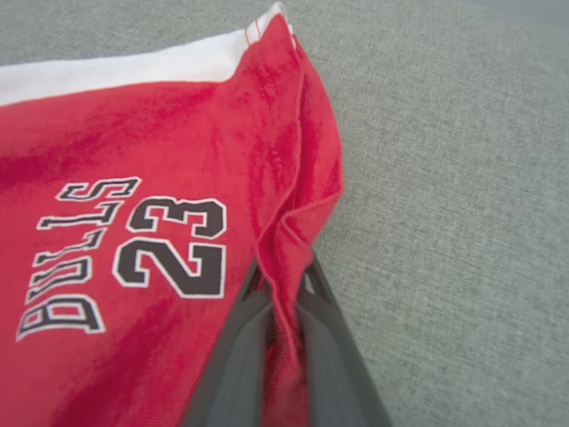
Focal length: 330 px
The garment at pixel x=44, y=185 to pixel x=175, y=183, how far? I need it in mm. 47 millimeters
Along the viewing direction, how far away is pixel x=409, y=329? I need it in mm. 110 millimeters
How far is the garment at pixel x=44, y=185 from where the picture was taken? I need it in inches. 4.5 inches
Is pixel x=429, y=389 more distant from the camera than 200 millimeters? Nope
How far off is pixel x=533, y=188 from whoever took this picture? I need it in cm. 13.5 centimeters
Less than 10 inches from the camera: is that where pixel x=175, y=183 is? Yep
